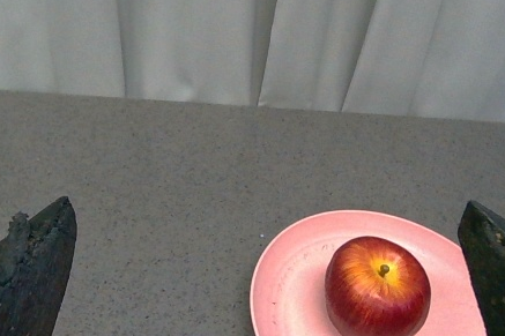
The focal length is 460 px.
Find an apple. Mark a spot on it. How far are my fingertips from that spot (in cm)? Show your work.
Where the fingertips would meet: pixel (267, 214), depth ≈ 10.2 cm
Apple: pixel (377, 284), depth ≈ 34.0 cm
Ahead = object depth - fingertip depth = 34.0 - 10.2 = 23.8 cm
Right of the fingertips ≈ 10.5 cm
Down from the fingertips ≈ 9.6 cm
Total distance = √(ahead² + right² + down²) = √(23.8² + 10.5² + 9.6²) = 27.7 cm
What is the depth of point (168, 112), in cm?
66.5
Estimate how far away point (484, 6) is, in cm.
60.4
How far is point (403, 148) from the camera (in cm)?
62.7
